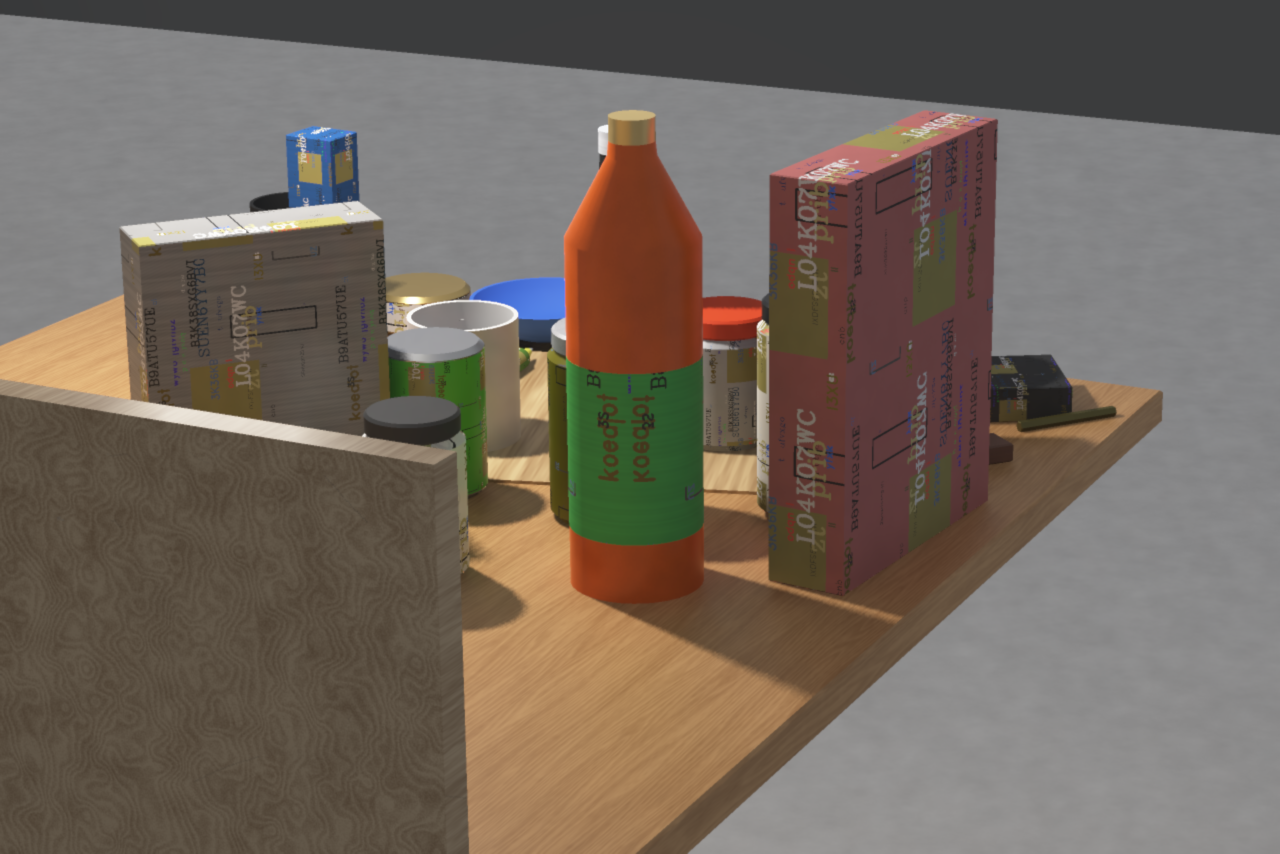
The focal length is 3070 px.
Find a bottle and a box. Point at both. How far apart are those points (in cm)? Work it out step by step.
Bottle: at (634, 378), depth ≈ 193.2 cm
Box: at (879, 346), depth ≈ 197.4 cm
Offset in the image plane ≈ 15.9 cm
Depth offset = 197.4 − 193.2 = 4.2 cm
Distance = √(offset in the image plane² + depth offset²) = √(15.9² + 4.2²) = 16.4 cm
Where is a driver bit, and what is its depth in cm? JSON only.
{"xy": [1066, 418], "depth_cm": 231.4}
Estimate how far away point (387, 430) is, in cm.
197.5
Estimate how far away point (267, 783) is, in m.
1.460
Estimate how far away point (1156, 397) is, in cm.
238.4
